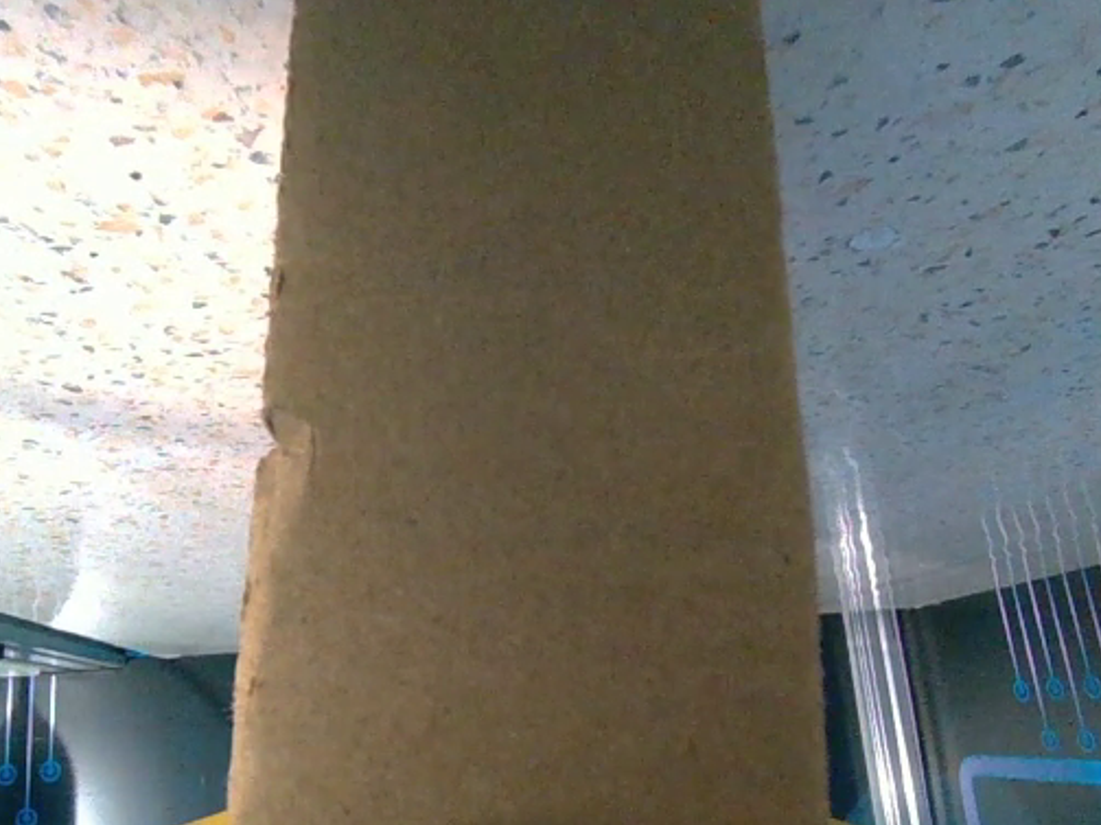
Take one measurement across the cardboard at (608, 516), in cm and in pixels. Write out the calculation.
Actual span ≈ 3.8 cm
Opposite edges: (255, 518), (809, 516)
Span in the image = sqrt((809 - 255)^2 + (518 - 516)^2) = 554 px
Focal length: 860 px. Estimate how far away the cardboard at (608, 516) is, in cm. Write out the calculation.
Depth = focal length * actual span / span in the image = 860 * 3.8 / 554 = 5.9 cm
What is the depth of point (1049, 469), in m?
0.311
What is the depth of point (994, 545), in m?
0.484
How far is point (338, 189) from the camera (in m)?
0.063
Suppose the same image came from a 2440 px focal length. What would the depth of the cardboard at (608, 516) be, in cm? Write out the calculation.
Depth = focal length * actual span / span in the image = 2440 * 3.8 / 554 = 16.7 cm
